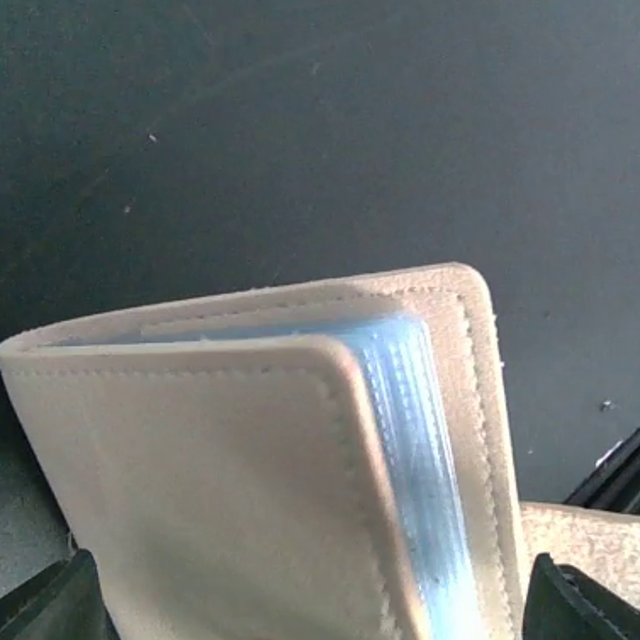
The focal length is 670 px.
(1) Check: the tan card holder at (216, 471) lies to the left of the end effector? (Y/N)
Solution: Y
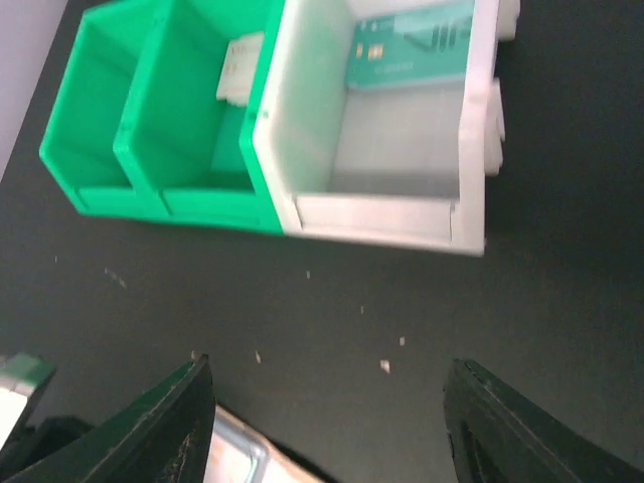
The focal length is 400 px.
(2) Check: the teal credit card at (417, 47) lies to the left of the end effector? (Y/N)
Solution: N
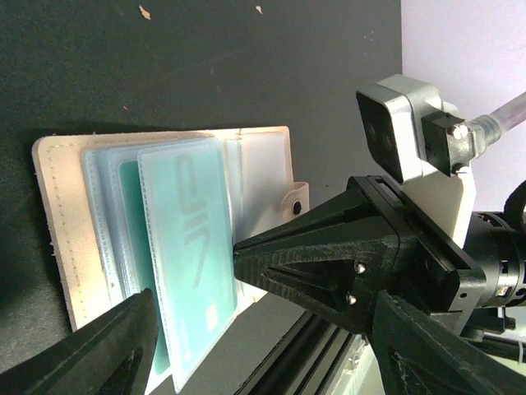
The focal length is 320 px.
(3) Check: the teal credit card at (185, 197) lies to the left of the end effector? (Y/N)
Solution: Y
